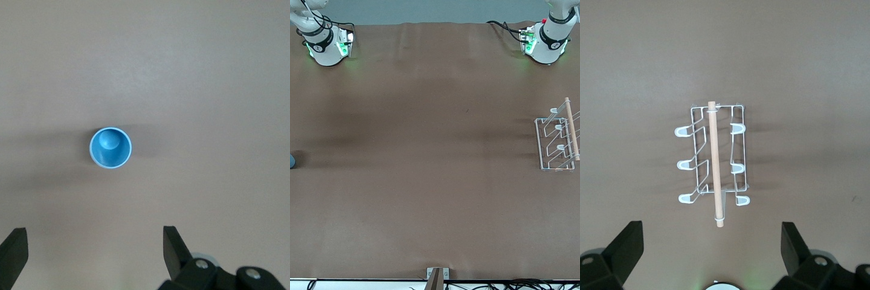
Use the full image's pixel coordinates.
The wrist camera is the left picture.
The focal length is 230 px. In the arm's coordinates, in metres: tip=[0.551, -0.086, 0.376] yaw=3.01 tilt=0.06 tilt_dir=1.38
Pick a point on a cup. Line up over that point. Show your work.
Cup: pixel (110, 147)
Going straight down, the gripper lands at: (104, 142)
Gap right in the picture: about 0.014 m
Gap up in the picture: about -0.013 m
Picture right, in the arm's axes = (cos(yaw), sin(yaw)) = (cos(3.01), sin(3.01)) = (-0.991, 0.131)
Picture up, in the arm's axes = (-sin(yaw), cos(yaw)) = (-0.131, -0.991)
Move = gap right * picture right + gap up * picture up = 0.014 * (-0.991, 0.131) + (-0.013) * (-0.131, -0.991) = (-0.012, 0.015) m
Target = tip + move = (0.551, -0.086) + (-0.012, 0.015) = (0.539, -0.071) m
Length of the move = sqrt((-0.012)^2 + 0.015^2) = 0.019 m
Lined up already (within 0.02 m)? 0.019 < 0.02, so yes
